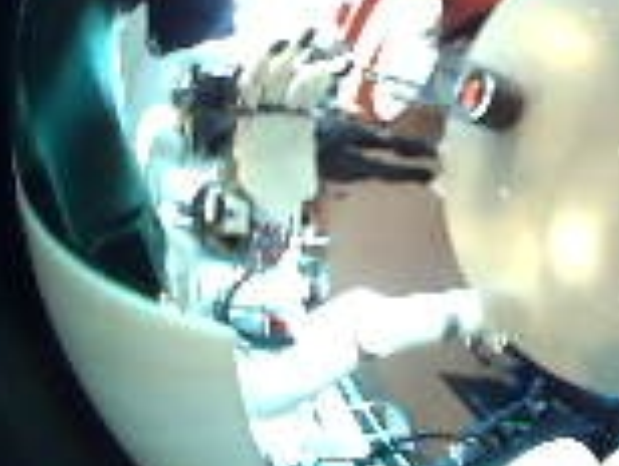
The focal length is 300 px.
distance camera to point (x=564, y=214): 35.8 cm
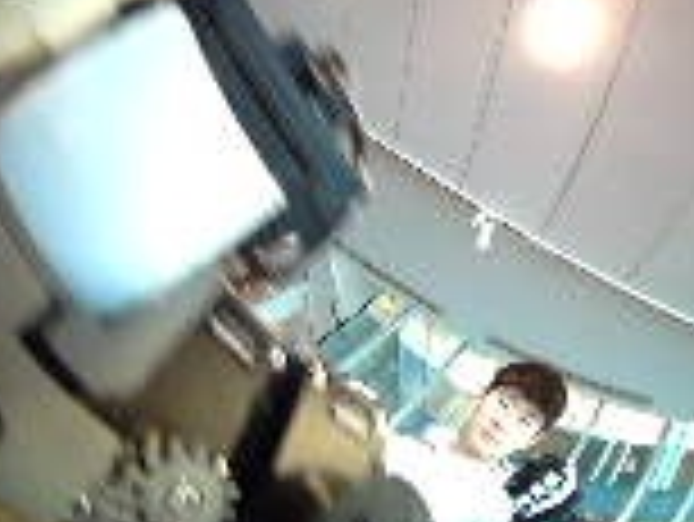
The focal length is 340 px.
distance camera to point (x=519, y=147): 169.4 cm
